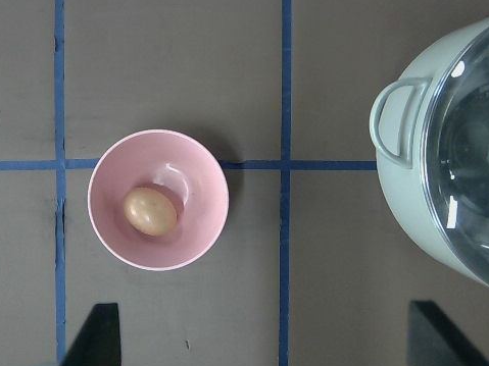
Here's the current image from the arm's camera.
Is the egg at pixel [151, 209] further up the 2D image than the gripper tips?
yes
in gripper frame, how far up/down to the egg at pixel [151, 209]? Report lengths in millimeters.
40 millimeters down
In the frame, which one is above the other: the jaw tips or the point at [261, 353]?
the jaw tips
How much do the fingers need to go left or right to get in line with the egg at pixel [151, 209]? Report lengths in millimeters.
85 millimeters left
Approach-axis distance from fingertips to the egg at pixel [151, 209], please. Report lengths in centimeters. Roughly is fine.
around 30 centimeters
